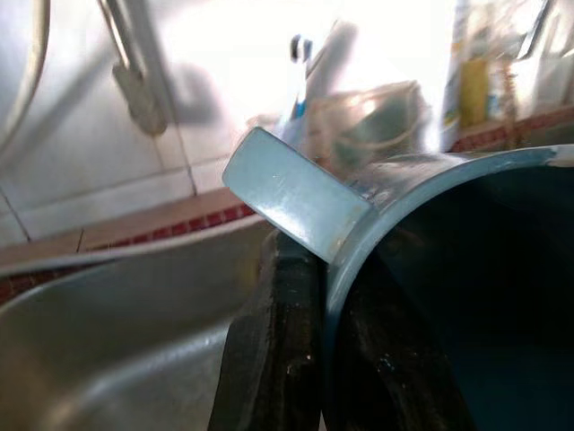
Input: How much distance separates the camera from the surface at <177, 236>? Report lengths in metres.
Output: 0.373 metres.
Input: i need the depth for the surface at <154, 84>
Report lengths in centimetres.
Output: 38.7 centimetres.
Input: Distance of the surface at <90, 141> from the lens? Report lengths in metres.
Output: 0.383 metres.
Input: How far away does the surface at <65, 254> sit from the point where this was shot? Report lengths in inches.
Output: 14.3 inches.
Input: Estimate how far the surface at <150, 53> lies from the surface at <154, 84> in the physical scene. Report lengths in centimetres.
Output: 3.1 centimetres.
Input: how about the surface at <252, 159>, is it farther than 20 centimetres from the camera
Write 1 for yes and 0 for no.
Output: 0
